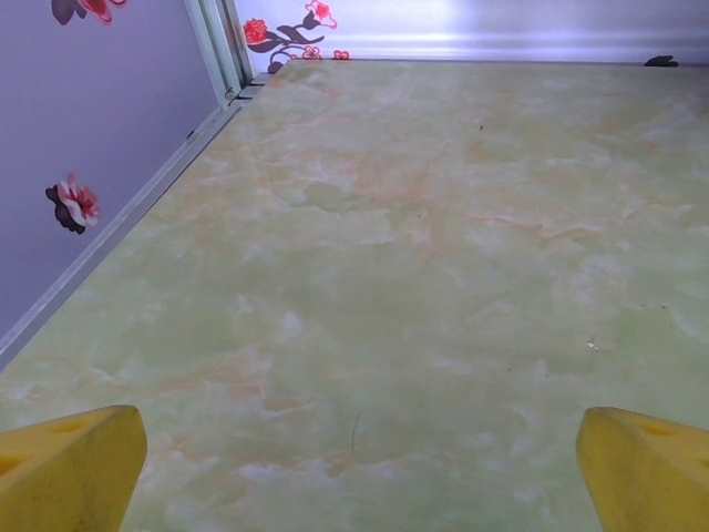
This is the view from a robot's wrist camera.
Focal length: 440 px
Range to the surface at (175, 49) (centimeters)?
40.3 centimeters
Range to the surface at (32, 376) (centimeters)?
20.7 centimeters
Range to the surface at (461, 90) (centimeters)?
36.3 centimeters
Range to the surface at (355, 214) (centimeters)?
26.6 centimeters
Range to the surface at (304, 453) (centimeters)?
17.0 centimeters
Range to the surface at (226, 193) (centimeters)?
29.5 centimeters
